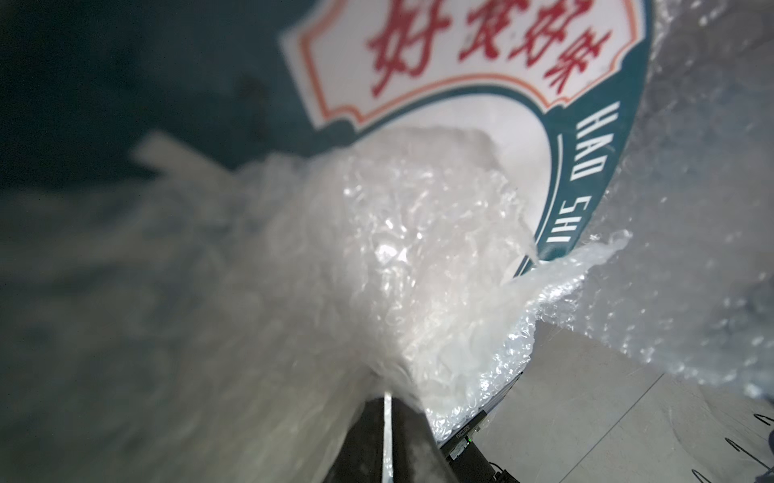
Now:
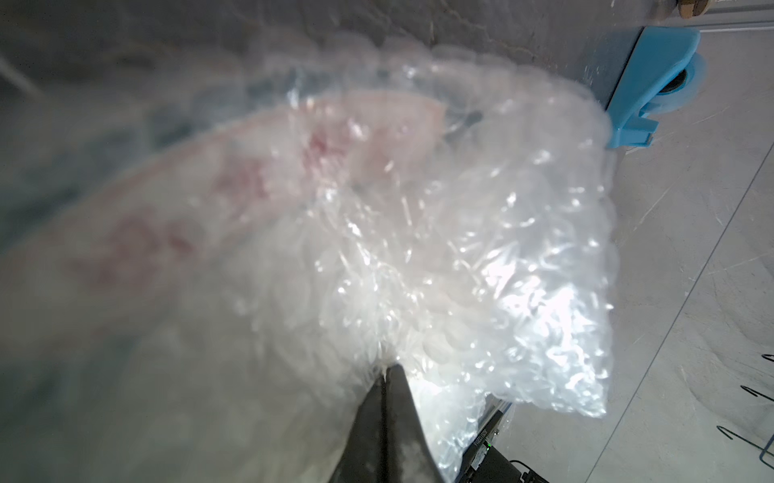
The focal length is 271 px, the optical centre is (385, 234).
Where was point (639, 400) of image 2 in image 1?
[622, 432]
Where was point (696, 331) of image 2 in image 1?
[695, 380]
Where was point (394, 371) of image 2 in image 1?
moved
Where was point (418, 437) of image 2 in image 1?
on the gripper
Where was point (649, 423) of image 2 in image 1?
[627, 455]
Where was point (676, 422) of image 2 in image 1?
[654, 460]
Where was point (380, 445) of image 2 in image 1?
on the gripper
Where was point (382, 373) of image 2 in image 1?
moved
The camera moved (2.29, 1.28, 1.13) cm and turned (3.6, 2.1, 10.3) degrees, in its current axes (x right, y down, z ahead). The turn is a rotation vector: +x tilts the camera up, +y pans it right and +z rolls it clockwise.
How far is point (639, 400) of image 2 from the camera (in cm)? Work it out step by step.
In image 1: (622, 432)
Lens distortion: small, but non-square pixels can throw off triangulation
Estimated depth ≈ 55.0 cm
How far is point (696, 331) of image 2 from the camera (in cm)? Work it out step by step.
In image 1: (695, 380)
Lens distortion: small, but non-square pixels can throw off triangulation
Estimated depth ≈ 50.8 cm
